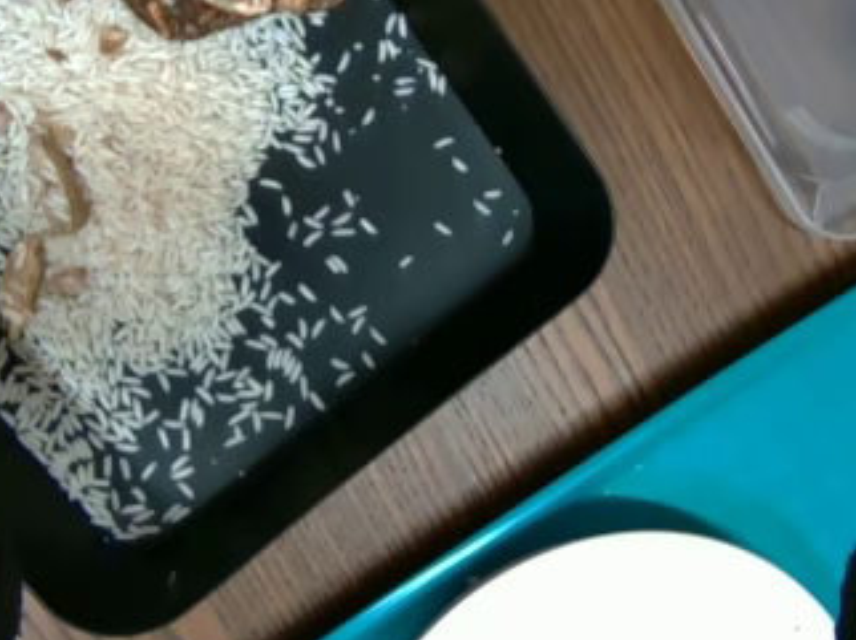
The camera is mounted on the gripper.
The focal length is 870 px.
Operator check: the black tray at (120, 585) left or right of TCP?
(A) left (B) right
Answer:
(A) left
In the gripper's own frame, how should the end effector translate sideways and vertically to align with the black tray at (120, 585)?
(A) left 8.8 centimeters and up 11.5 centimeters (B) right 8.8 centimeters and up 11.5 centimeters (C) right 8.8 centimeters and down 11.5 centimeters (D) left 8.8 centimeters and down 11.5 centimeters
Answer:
(D) left 8.8 centimeters and down 11.5 centimeters
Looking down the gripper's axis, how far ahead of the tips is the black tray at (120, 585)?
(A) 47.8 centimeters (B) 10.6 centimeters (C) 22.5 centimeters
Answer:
(B) 10.6 centimeters
